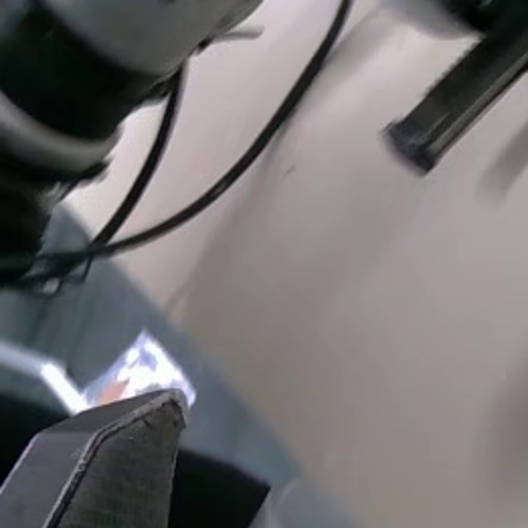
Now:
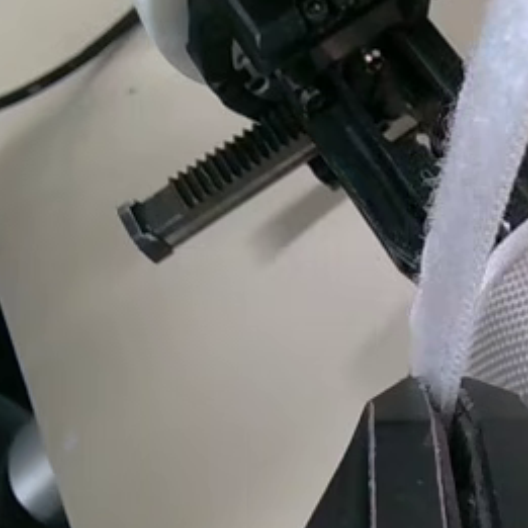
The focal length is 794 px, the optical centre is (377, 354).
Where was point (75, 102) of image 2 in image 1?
[258, 196]
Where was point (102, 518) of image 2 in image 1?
out of view
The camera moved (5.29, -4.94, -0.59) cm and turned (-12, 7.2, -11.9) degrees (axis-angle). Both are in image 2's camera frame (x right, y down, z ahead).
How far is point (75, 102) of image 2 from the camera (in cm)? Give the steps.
Same point in image 1: (258, 196)
Lens distortion: small
Corrected for the turn = (258, 196) rotated by (12, -7.2, 11.9) degrees = (199, -28)
Shift in y = -28 - 102 = -130 px
Pixels from centre = -28 - 354 = -382 px
Depth = (focal length * move down - pixels from centre * move ahead) / shift = (794 * (-4.94) - (-382) * (-0.59)) / (-130) = (-3922.36 - 225.38) / (-130) = -4147.74 / (-130) = 31.9 cm
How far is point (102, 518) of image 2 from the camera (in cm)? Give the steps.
Same point in image 1: out of view, so can't triangulate
Depth by eye ~ 24.8 cm
